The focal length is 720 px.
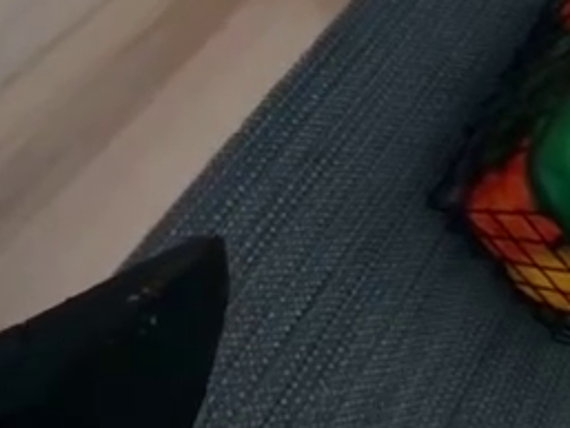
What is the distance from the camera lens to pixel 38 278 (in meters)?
0.361

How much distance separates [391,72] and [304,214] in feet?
0.375

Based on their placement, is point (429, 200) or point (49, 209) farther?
point (429, 200)

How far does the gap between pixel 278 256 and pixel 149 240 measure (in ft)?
0.238

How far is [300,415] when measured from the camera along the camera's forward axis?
419 mm

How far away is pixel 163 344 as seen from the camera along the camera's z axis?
8.9 cm

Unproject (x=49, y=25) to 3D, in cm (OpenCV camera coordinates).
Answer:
(-11.2, -9.2, 36.8)

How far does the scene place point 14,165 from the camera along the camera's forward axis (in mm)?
358

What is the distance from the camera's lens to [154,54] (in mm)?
390

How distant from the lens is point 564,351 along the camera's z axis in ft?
1.720

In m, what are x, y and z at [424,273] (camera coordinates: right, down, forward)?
(0.092, 0.039, 0.466)

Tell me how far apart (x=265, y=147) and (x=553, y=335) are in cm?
26.6

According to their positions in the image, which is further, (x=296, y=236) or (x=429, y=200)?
(x=429, y=200)

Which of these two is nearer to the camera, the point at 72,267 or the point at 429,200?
the point at 72,267

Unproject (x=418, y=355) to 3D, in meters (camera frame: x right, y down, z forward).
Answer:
(0.086, 0.090, 0.460)

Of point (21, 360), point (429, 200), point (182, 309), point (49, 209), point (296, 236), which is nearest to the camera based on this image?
point (21, 360)

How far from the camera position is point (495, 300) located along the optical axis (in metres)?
0.493

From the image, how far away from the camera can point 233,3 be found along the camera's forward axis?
41.4 centimetres

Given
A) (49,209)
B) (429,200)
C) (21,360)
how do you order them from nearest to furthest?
(21,360)
(49,209)
(429,200)

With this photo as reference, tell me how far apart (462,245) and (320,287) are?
0.374 ft

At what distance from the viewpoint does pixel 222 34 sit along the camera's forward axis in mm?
409

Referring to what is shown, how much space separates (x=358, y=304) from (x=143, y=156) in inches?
6.05

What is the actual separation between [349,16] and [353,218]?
0.128m
